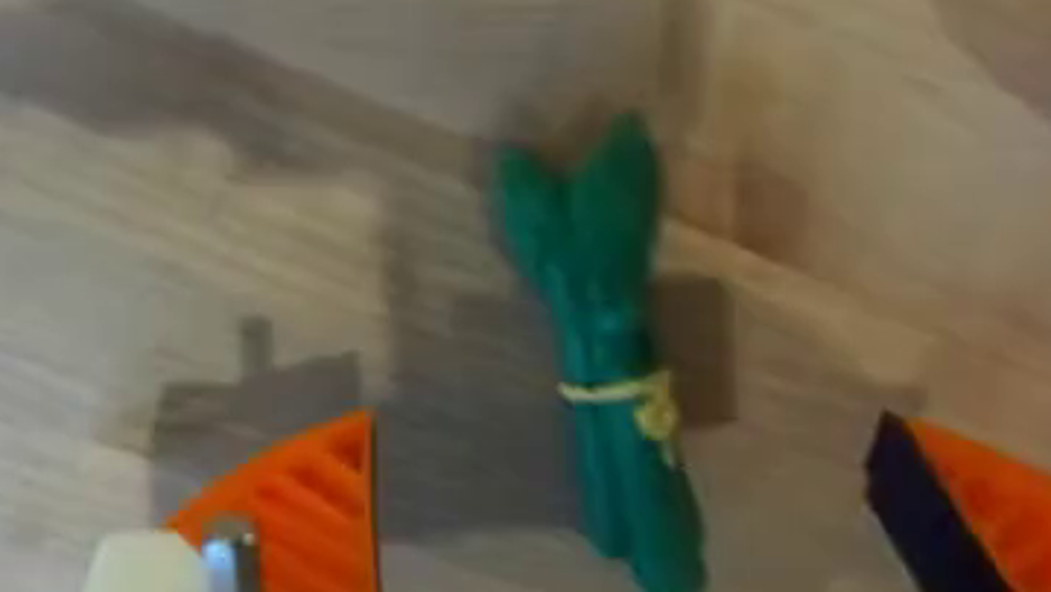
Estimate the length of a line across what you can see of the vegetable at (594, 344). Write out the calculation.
Actual size ~ 8.5 cm
Endpoints: (574, 167), (618, 558)
Size in the image = sqrt((618 - 574)**2 + (558 - 167)**2) = 393 px
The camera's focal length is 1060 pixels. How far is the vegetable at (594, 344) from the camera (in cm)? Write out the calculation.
Depth = focal length * actual size / size in the image = 1060 * 8.5 / 393 = 22.9 cm
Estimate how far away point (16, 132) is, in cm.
21.8
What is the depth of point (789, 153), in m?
0.237
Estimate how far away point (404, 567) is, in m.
0.248
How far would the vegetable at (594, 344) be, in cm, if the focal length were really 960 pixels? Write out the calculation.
Depth = focal length * actual size / size in the image = 960 * 8.5 / 393 = 20.8 cm
